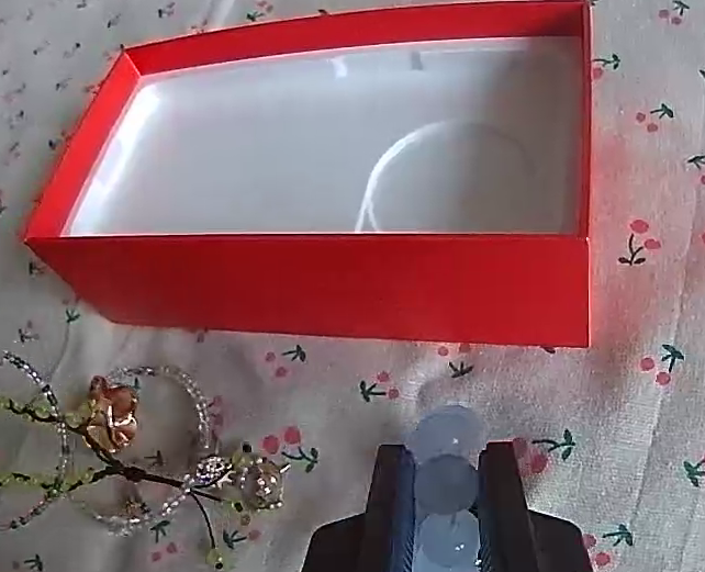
foreground pick, the spot at (450, 270) vs the spot at (613, 153) = the spot at (450, 270)
the spot at (26, 176) vs the spot at (539, 363) closest = the spot at (539, 363)
the spot at (270, 237) to the spot at (246, 68) dist = 10 cm
measured depth of the spot at (246, 68) = 24 cm
direct distance the spot at (539, 363)–the spot at (450, 270) = 5 cm
sensor-to-spot at (270, 237) distance = 17 cm
